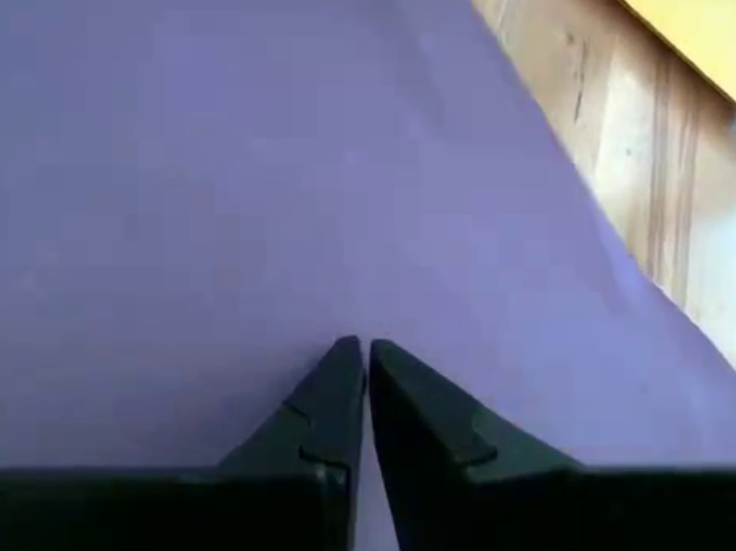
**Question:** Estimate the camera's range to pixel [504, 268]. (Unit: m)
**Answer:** Its depth is about 0.121 metres.

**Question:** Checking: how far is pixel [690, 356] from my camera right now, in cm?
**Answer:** I'd say 14.7 centimetres.

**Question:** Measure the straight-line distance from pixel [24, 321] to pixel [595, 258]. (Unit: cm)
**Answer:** About 12.5 centimetres apart.

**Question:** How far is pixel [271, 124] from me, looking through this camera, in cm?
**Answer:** Maybe 9.8 centimetres.

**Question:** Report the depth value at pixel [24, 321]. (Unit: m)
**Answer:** About 0.071 metres.

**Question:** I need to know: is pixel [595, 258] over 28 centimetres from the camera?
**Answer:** nope

